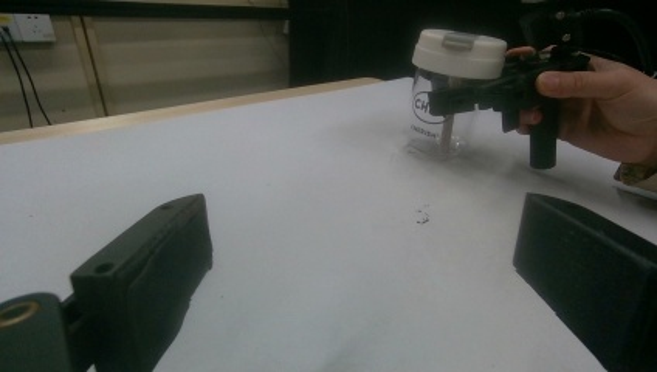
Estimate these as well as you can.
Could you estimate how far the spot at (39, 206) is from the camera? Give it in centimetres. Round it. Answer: 24 centimetres.
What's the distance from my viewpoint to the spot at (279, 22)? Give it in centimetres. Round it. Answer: 181 centimetres.
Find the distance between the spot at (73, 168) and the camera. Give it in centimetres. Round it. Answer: 29 centimetres.
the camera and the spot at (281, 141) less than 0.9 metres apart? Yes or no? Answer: Yes.
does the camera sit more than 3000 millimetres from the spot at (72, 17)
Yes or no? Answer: No.
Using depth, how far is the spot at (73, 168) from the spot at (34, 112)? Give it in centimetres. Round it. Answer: 133 centimetres.
